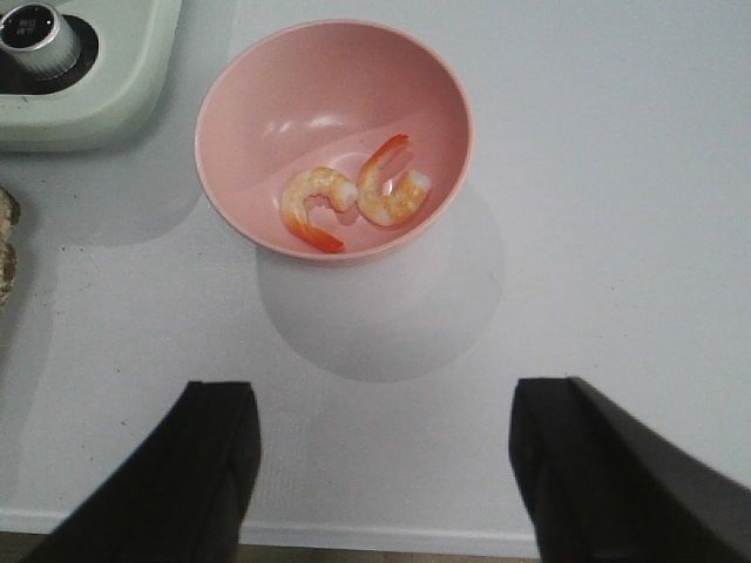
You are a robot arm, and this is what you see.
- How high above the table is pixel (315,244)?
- About 1.6 centimeters.
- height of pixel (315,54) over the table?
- About 4.8 centimeters.
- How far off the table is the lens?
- About 29.6 centimeters.
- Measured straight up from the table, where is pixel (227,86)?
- About 5.7 centimeters.
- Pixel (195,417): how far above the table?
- About 19.9 centimeters.
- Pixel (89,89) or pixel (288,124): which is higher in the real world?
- Pixel (89,89).
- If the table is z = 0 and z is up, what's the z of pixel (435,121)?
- About 3.6 centimeters.
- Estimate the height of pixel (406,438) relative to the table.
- About 0.0 centimeters.
